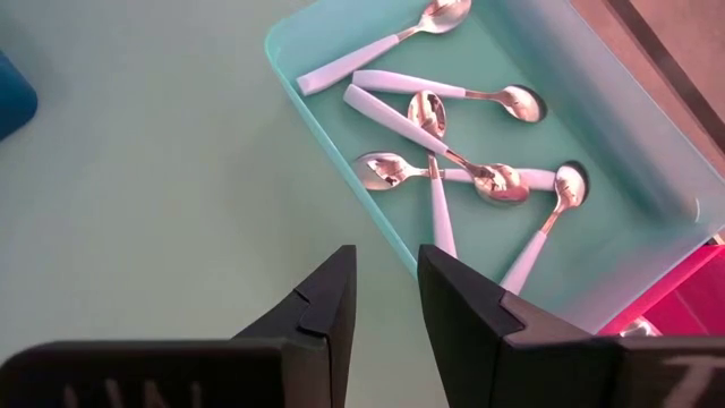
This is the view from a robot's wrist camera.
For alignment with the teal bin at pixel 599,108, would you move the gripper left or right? right
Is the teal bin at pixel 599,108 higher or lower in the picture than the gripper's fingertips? Higher
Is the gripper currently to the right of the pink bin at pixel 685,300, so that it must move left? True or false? False
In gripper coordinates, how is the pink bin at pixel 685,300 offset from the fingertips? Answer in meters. right by 0.213; down by 0.095; forward by 0.118
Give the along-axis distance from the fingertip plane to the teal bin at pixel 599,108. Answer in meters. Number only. 0.180
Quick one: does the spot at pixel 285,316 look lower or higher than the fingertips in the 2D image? Lower
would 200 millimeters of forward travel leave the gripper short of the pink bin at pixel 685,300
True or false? False
